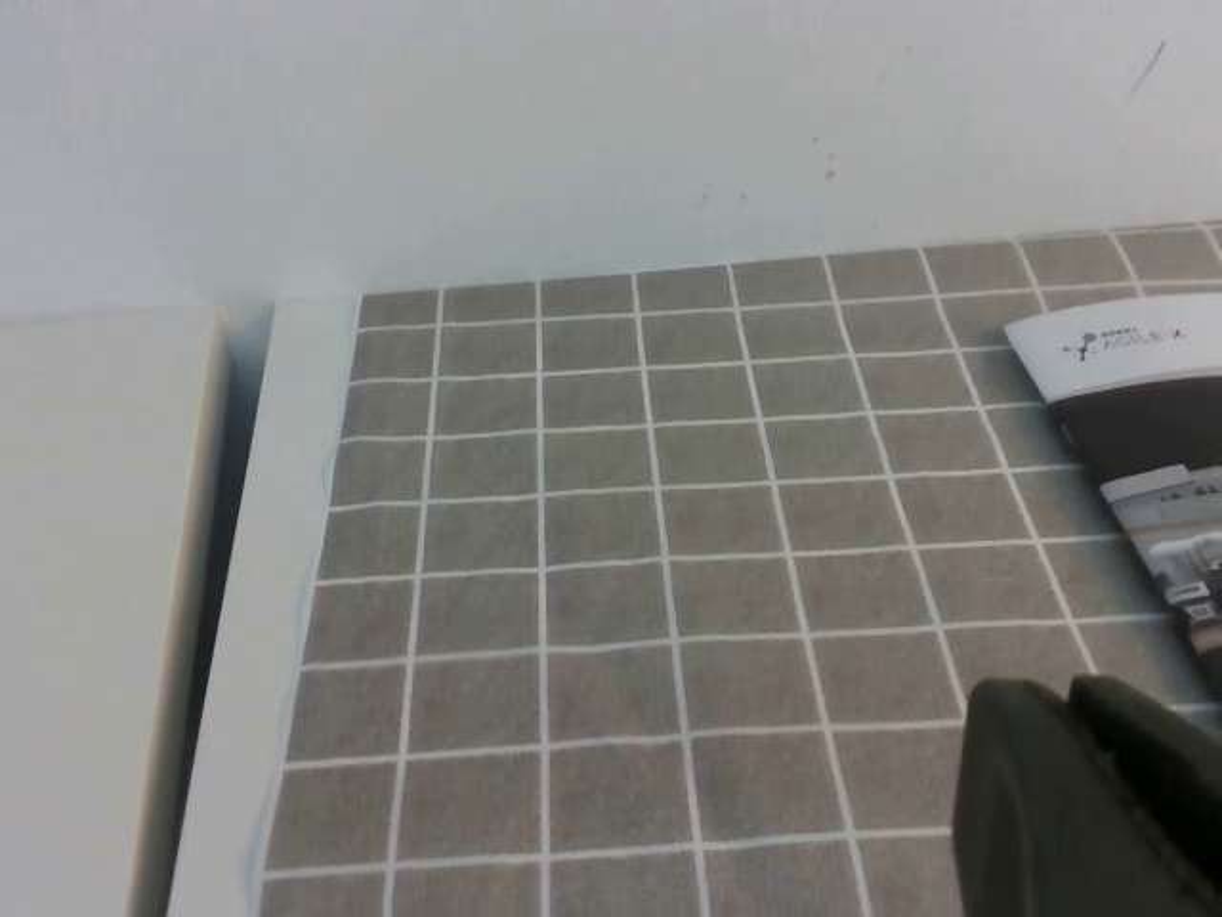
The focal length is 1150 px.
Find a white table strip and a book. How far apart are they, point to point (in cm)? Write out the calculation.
White table strip: pixel (268, 631), depth ≈ 47.4 cm
Book: pixel (1137, 430), depth ≈ 52.0 cm
Gap across the image ≈ 38.5 cm
Depth gap = 52.0 − 47.4 = 4.6 cm
Straight-line distance = √(gap across the image² + depth gap²) = √(38.5² + 4.6²) = 38.8 cm
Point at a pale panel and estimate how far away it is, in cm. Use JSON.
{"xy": [96, 612], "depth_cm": 48.5}
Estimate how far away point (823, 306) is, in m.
0.62
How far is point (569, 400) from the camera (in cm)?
57.4
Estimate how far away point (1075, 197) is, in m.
0.64
